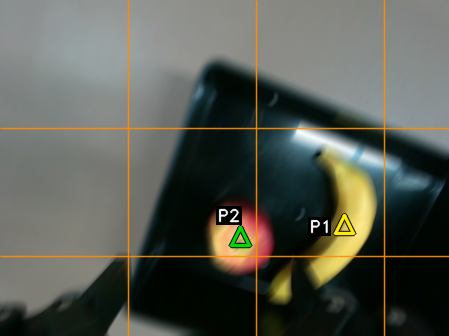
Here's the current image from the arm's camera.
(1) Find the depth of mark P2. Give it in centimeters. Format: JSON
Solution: {"answer_cm": 27.4}
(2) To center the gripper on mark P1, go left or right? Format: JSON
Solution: {"answer": "right"}
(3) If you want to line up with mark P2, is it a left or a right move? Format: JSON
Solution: {"answer": "right"}
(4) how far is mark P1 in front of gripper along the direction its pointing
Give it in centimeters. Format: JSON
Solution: {"answer_cm": 14.2}
